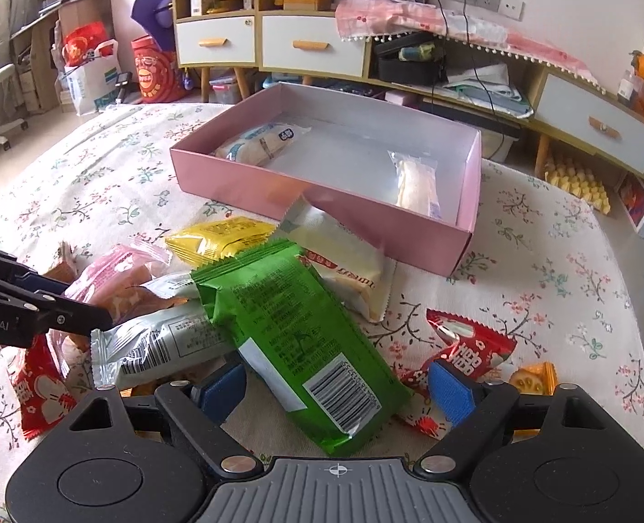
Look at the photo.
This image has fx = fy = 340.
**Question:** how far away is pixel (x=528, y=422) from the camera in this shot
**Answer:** 71 mm

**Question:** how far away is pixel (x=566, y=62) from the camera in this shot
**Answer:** 681 mm

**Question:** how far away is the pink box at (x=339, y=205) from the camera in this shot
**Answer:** 231 mm

